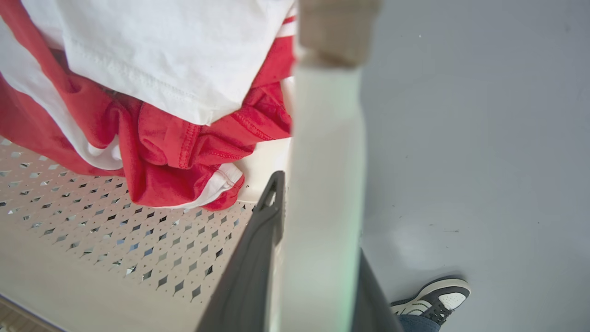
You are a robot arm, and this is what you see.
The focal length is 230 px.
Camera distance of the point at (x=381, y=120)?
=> Maybe 42 cm.
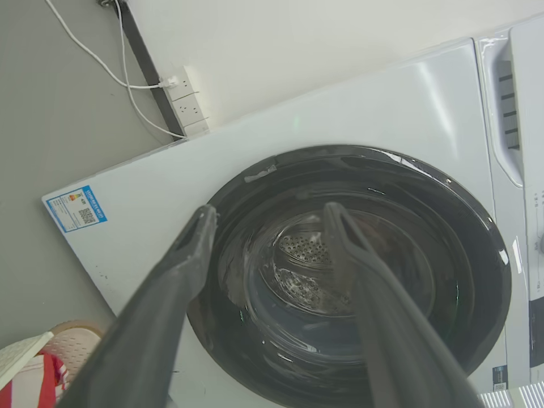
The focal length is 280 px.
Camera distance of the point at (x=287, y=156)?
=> Maybe 37 cm.
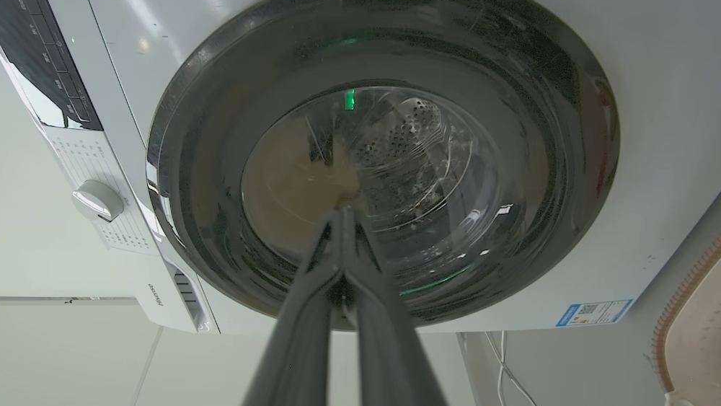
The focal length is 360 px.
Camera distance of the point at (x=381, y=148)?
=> Maybe 43 cm.
